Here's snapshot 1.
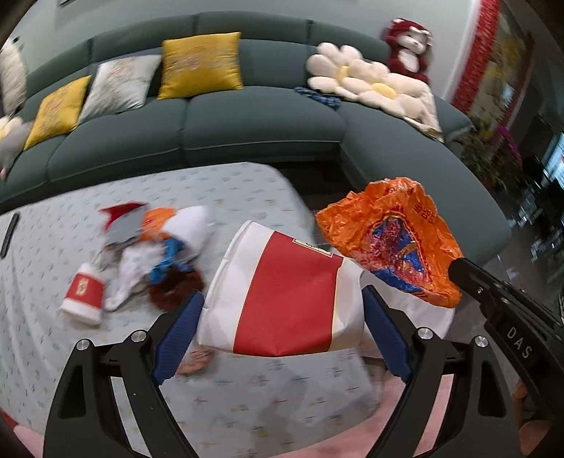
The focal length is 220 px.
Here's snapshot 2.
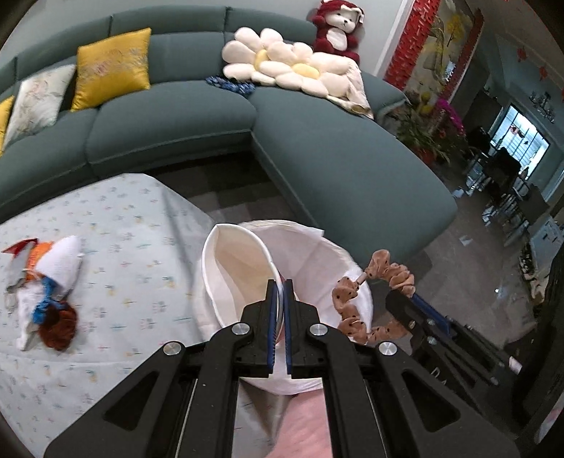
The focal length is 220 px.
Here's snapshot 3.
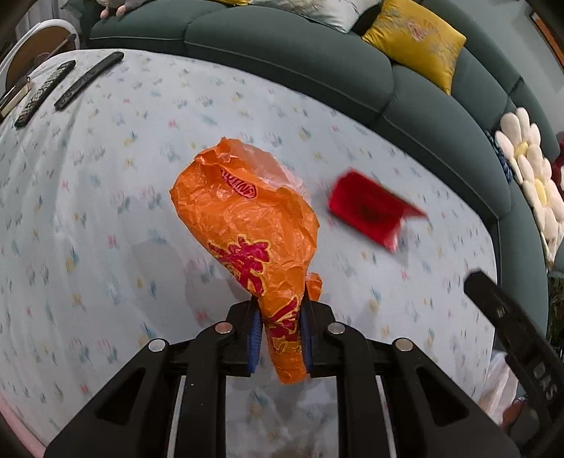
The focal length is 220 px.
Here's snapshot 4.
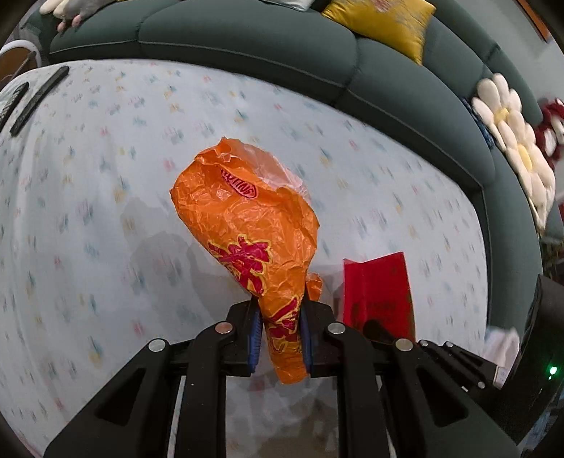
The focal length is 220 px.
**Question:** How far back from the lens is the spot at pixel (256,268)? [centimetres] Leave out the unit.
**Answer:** 8.8

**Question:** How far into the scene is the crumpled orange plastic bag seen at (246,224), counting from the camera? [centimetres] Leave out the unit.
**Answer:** 9.0

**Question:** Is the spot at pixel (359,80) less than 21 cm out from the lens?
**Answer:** No.

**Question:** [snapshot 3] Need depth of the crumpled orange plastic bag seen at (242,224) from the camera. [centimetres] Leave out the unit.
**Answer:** 8.9

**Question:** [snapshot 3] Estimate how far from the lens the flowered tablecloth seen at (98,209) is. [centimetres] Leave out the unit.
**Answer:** 14.9

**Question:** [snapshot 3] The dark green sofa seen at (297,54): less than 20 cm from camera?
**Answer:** No.

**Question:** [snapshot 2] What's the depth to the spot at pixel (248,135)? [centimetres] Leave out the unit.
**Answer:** 86.6

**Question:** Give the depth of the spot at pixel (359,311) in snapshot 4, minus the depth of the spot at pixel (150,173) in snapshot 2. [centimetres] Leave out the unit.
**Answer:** -83.3

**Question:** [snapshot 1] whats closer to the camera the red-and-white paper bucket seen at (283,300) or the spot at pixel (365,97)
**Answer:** red-and-white paper bucket seen at (283,300)

